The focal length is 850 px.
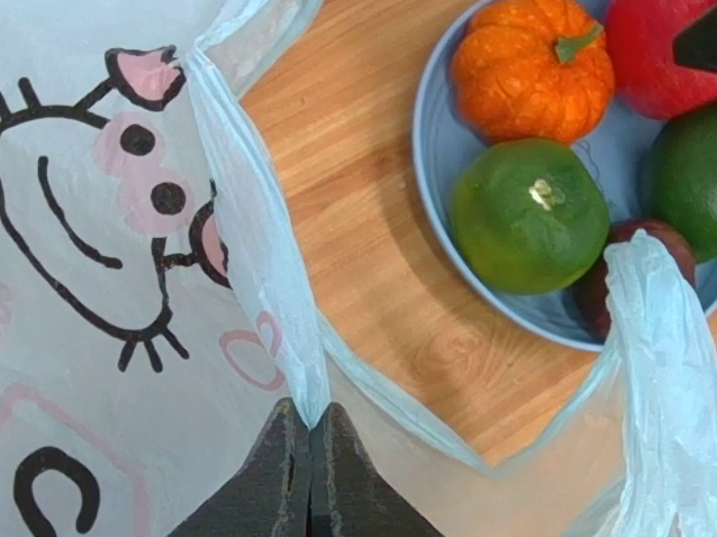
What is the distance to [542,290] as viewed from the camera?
405 mm

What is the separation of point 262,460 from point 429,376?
306 mm

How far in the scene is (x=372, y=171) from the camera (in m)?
0.431

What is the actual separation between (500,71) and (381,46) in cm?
7.1

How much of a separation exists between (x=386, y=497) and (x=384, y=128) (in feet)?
1.148

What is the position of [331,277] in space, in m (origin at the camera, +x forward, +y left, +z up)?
(0.412, 0.014, -0.005)

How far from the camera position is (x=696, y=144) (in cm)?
43.0

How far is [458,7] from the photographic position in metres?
0.470

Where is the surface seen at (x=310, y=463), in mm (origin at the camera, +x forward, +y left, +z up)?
(116, 7, -27)

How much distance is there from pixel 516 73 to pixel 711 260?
149 millimetres

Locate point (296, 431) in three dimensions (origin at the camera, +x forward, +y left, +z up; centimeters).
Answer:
(13.0, 1.0, -2.5)

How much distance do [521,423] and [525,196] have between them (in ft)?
0.388

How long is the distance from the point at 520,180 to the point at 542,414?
124mm

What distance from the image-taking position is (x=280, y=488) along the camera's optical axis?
10.4 cm

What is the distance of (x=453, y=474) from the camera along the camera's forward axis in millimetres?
401

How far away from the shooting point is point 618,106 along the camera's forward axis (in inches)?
19.03

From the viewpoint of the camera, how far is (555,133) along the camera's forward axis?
417mm

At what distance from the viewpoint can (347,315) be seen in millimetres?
410
